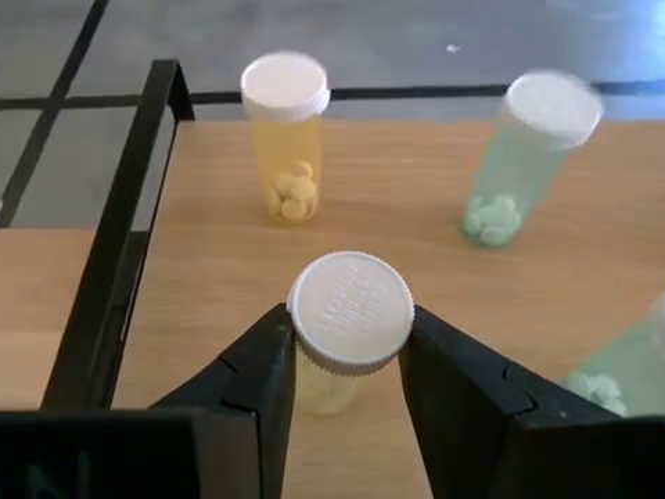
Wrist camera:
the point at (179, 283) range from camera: 0.163 metres
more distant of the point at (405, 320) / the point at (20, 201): The point at (20, 201)
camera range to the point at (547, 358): 0.157 metres
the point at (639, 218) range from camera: 0.194 metres
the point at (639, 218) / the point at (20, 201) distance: 1.341 metres
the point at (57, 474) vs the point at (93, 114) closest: The point at (57, 474)
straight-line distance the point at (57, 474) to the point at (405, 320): 0.073 metres
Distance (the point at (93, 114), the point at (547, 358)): 1.507 metres
